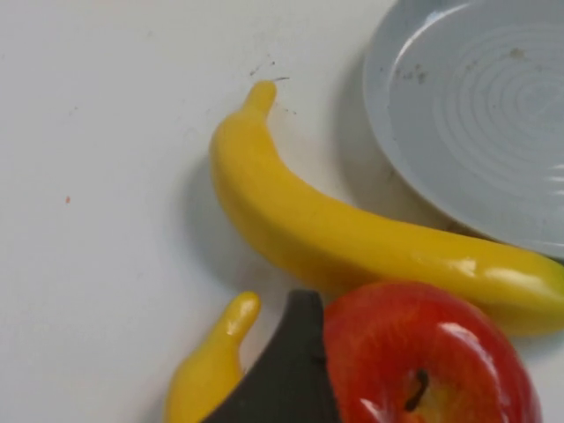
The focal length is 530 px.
Question: I'm trying to figure out if the apple @ column 424, row 362 or the spot at column 521, row 226 is closer to the camera. Which?
Answer: The apple @ column 424, row 362.

Question: From the camera, how far is the spot at column 254, row 210? A rough figure will do.
Answer: 23cm.

Question: what depth is the spot at column 33, row 380 at
A rough figure will do.
Answer: 25cm.

